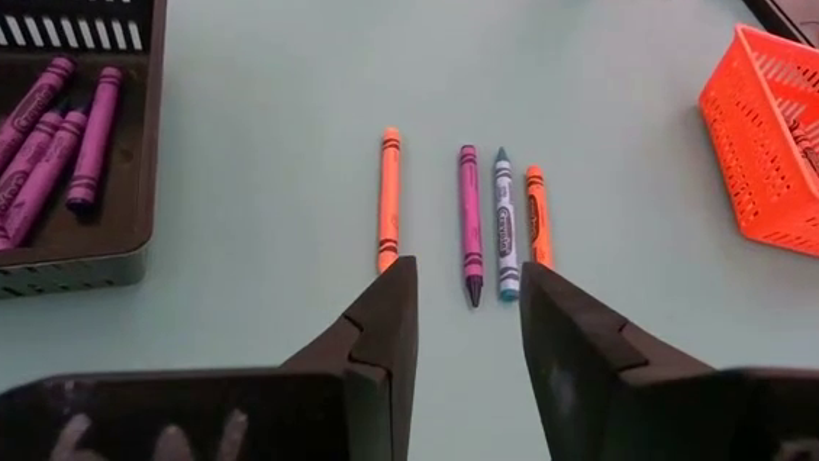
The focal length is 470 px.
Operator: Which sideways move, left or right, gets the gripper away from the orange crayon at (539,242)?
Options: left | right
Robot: left
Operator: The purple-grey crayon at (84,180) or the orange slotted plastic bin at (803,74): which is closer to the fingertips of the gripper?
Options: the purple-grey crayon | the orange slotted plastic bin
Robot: the purple-grey crayon
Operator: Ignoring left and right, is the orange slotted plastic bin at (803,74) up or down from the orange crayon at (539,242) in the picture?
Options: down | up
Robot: up
